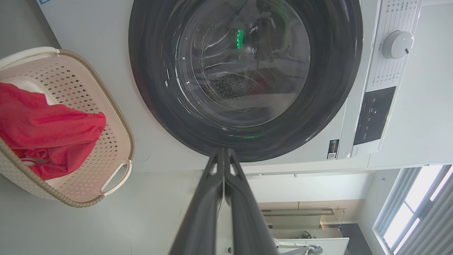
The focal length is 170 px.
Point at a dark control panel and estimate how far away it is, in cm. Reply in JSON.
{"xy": [373, 114], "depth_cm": 38.8}
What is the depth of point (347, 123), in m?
0.395
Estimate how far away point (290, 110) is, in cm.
39.0
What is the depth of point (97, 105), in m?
0.394
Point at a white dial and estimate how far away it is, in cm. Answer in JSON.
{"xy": [397, 44], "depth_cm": 30.8}
